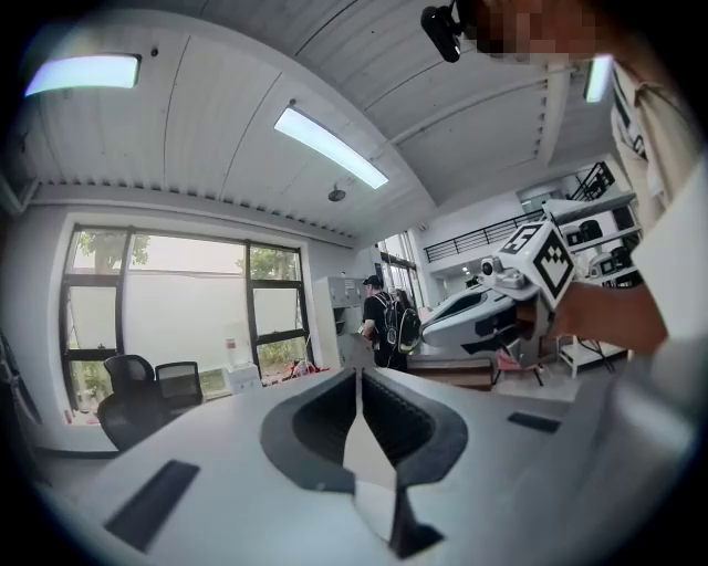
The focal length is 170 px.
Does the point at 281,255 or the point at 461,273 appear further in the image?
the point at 461,273

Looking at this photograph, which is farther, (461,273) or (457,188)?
(461,273)

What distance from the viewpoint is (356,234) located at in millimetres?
3676

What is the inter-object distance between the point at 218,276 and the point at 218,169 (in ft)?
4.67

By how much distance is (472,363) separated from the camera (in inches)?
79.78

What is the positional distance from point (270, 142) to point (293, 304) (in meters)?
2.36

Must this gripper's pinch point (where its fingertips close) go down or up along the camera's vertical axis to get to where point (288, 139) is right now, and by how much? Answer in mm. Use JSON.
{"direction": "up", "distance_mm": 1450}

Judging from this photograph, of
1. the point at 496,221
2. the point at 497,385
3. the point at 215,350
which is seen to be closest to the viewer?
the point at 497,385

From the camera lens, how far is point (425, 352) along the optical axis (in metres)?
3.04

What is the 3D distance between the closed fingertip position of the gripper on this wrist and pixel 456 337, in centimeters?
11.4

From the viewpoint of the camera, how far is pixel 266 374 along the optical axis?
206.5cm

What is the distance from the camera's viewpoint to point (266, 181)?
1.71 m

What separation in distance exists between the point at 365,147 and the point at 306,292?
232.2cm

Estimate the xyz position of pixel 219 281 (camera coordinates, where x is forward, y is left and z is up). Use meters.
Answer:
(1.987, 1.949, 0.031)

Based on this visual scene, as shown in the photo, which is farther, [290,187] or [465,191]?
[465,191]

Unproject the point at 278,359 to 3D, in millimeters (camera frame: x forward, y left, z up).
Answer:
(2308, 1206, -1185)

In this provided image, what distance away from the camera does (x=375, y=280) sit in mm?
2011

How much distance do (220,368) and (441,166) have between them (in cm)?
404.6

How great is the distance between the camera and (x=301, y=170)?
5.516 ft

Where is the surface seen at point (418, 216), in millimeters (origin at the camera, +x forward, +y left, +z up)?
(2752, -1116, 1208)

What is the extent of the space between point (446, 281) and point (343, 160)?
8293 mm

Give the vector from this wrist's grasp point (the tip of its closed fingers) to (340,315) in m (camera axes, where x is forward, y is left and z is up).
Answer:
(2.453, 0.258, -0.450)

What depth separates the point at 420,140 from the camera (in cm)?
144.0

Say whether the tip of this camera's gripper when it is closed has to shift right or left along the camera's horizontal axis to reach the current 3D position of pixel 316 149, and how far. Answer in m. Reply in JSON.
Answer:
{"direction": "left", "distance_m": 0.325}

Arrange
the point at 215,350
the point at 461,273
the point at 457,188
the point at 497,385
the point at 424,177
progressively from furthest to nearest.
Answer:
the point at 461,273
the point at 457,188
the point at 424,177
the point at 215,350
the point at 497,385

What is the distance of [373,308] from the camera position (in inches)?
71.99

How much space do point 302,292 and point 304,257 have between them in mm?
642
